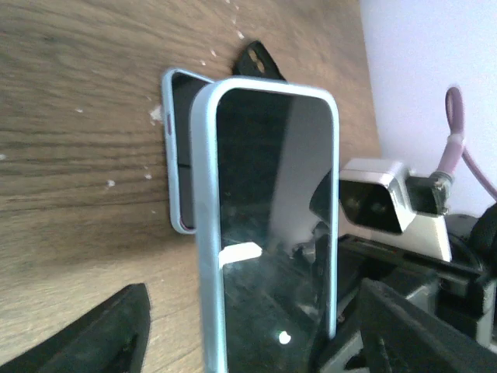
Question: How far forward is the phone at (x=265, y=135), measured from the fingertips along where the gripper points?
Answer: roughly 0.039 metres

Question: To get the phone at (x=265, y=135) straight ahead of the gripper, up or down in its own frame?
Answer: up

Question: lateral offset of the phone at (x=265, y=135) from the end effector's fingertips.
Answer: 0.004 metres to the right

